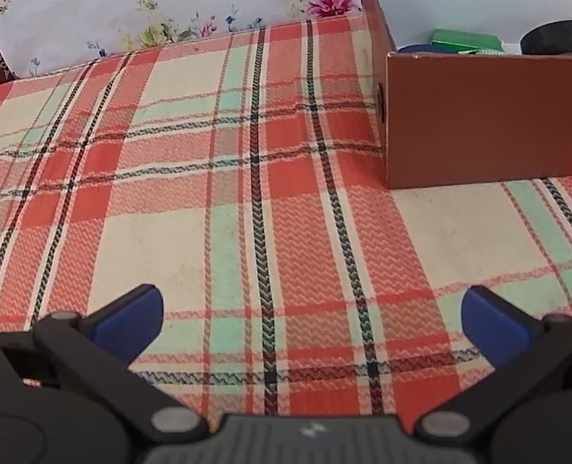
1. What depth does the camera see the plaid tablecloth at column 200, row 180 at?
31.1 cm
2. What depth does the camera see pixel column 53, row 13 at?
42.7 cm
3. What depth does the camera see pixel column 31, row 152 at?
36.2 cm
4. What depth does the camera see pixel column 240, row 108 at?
35.7 cm
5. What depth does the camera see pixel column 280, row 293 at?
24.8 cm
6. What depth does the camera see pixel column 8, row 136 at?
38.4 cm
